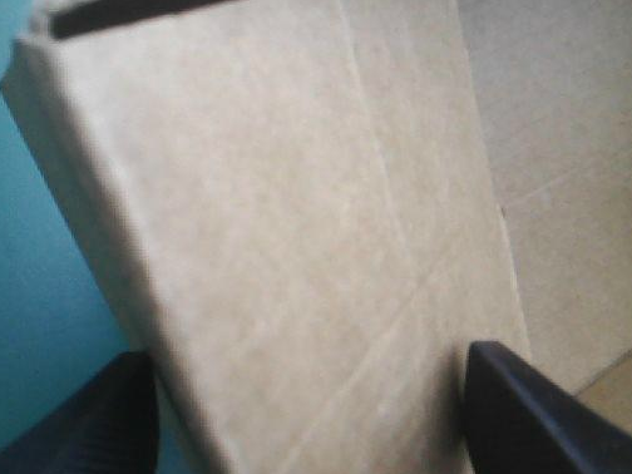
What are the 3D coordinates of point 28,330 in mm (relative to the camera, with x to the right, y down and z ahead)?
(-129, 42, 279)

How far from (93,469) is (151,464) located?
0.089 ft

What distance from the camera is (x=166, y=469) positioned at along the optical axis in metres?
0.283

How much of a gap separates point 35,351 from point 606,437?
0.838 ft

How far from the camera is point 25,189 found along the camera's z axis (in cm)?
28.9

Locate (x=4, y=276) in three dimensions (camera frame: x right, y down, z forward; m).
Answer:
(-0.141, 0.018, 0.280)

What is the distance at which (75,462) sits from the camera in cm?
8.3

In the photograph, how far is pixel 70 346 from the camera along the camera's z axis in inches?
11.11

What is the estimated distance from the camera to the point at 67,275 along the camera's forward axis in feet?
0.943

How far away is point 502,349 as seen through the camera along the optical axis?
113 millimetres

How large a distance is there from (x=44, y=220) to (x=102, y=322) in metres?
0.055

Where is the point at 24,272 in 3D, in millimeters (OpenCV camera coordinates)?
(-133, 16, 282)

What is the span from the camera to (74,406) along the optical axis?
0.307ft

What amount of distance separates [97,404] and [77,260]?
213mm

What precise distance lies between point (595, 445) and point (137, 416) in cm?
7.0

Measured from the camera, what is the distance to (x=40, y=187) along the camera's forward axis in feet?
0.953

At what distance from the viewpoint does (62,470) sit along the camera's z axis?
0.079m
